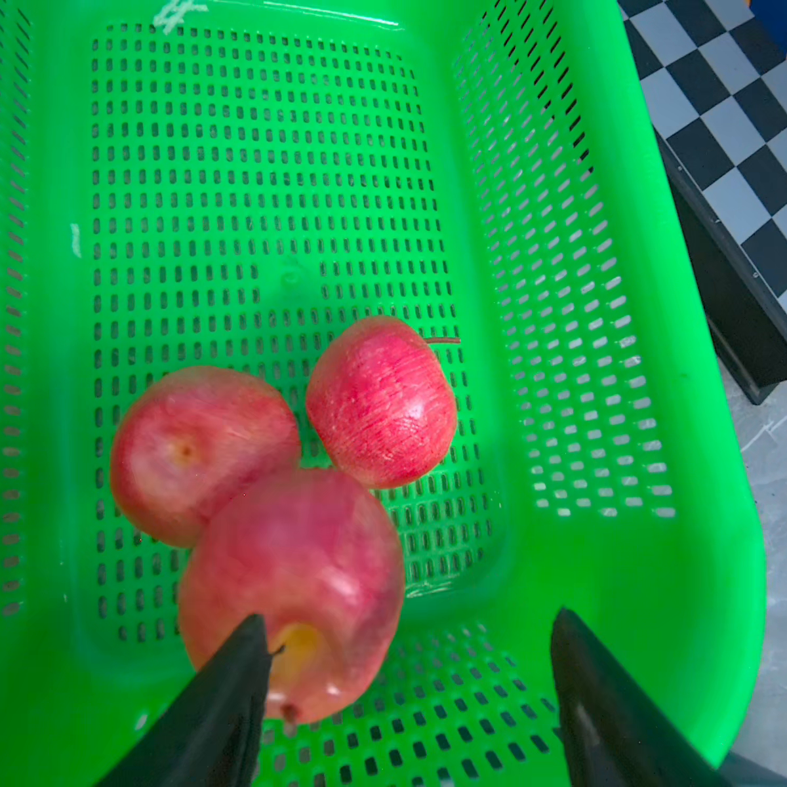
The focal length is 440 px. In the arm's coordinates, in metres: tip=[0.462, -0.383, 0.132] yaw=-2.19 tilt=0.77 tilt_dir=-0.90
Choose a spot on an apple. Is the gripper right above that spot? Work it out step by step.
Apple: pixel (206, 433)
Going straight down, the gripper lands at: (389, 612)
Error right in the image ≈ -0.054 m
Error up in the image ≈ 0.048 m
Image right, in the arm's axes = (cos(yaw), sin(yaw)) = (cos(-2.19), sin(-2.19)) = (-0.580, -0.814)
Image up, in the arm's axes = (-sin(yaw), cos(yaw)) = (0.814, -0.580)
Move = error right × image right + error up × image up = -0.054 × (-0.580, -0.814) + 0.048 × (0.814, -0.580) = (0.070, 0.016) m
Goal = tip + move = (0.462, -0.383) + (0.070, 0.016) = (0.532, -0.367) m
Length of the move = √(0.070² + 0.016²) = 0.072 m
Lined up (within 0.02 m)? 0.072 ≥ 0.02, so no
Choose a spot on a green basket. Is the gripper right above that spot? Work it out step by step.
Green basket: pixel (96, 201)
Going straight down, the gripper lands at: (389, 612)
Error right in the image ≈ -0.121 m
Error up in the image ≈ 0.154 m
Image right, in the arm's axes = (cos(yaw), sin(yaw)) = (cos(-2.19), sin(-2.19)) = (-0.580, -0.814)
Image up, in the arm's axes = (-sin(yaw), cos(yaw)) = (0.814, -0.580)
Move = error right × image right + error up × image up = -0.121 × (-0.580, -0.814) + 0.154 × (0.814, -0.580) = (0.196, 0.009) m
Goal = tip + move = (0.462, -0.383) + (0.196, 0.009) = (0.658, -0.374) m
Length of the move = √(0.196² + 0.009²) = 0.196 m
Lined up (within 0.02 m)? 0.196 ≥ 0.02, so no
